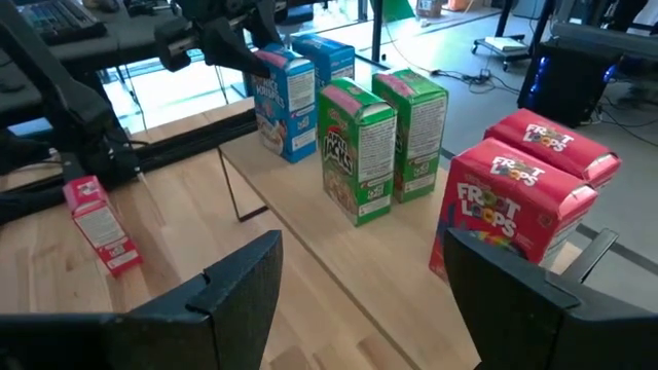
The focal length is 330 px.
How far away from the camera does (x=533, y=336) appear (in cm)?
6.4

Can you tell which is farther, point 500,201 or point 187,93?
point 187,93

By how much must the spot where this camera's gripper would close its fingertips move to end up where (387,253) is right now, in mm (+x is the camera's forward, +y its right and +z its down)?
(201, 37, 44)

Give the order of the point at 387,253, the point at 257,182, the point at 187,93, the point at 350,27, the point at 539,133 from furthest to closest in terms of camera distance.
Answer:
the point at 350,27, the point at 187,93, the point at 257,182, the point at 387,253, the point at 539,133

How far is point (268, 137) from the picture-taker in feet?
1.434

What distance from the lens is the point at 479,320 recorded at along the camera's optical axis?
84mm

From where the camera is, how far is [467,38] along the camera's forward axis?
386.4 cm

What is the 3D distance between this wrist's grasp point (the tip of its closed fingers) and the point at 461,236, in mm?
29

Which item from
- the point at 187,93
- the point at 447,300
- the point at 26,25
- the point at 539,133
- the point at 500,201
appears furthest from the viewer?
the point at 187,93

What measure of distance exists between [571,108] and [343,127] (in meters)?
2.702

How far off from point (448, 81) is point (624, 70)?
1207mm

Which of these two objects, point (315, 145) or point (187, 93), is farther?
point (187, 93)

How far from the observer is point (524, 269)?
75mm

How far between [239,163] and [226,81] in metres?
2.898

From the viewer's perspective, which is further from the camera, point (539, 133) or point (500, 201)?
point (539, 133)

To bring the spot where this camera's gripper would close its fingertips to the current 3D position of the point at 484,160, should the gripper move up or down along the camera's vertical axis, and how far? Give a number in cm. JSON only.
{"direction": "up", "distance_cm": 3.5}

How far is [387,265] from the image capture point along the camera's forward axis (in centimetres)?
30.0

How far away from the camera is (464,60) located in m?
3.332

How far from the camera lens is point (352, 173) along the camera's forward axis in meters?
0.299

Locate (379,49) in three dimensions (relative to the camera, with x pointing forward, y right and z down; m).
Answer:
(3.450, 0.456, -1.413)

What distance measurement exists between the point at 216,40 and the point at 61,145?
0.403 m

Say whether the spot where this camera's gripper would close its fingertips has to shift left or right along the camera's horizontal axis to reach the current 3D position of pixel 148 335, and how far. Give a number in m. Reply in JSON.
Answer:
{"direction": "left", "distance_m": 0.035}

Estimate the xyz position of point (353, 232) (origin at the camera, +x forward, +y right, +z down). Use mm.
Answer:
(331, 17, 46)

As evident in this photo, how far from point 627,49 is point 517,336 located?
2.889 meters

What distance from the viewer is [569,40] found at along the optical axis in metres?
2.283

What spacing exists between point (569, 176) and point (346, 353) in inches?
11.94

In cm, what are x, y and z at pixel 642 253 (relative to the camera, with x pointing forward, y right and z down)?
(152.5, 141.1, 31.0)
